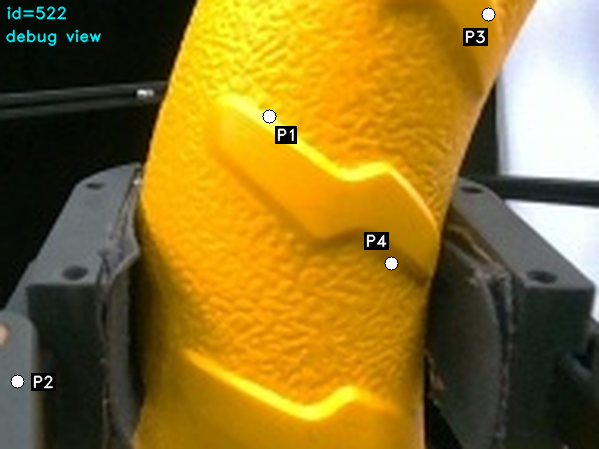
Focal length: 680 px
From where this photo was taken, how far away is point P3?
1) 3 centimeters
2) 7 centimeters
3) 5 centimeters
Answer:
2
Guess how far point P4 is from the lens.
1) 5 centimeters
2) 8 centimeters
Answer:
2
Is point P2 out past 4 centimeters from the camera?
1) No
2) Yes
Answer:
2
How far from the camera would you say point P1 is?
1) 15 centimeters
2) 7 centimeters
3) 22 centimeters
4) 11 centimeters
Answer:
2
